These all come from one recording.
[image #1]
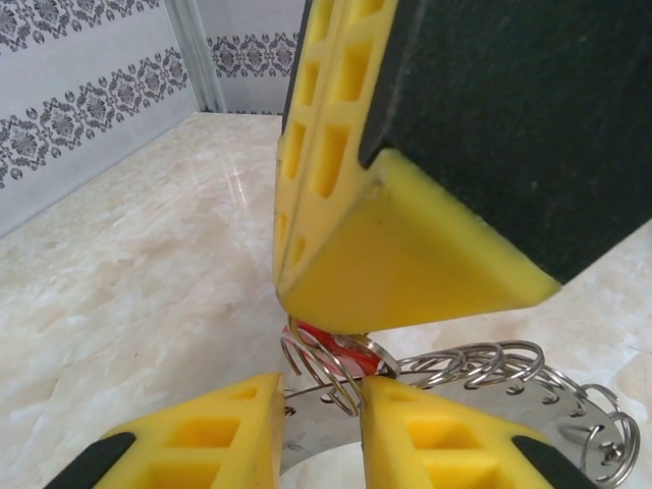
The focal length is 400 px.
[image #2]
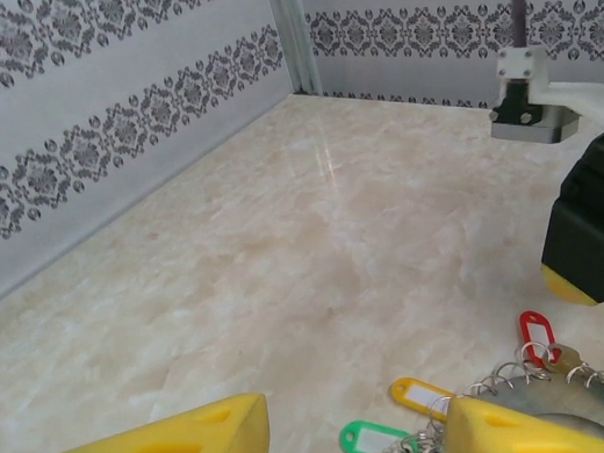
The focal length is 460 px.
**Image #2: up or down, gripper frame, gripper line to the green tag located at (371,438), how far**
Down 0.16 meters

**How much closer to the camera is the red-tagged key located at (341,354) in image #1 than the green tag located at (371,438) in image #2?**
0.19 meters

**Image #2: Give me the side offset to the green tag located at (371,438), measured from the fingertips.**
Right 0.01 meters

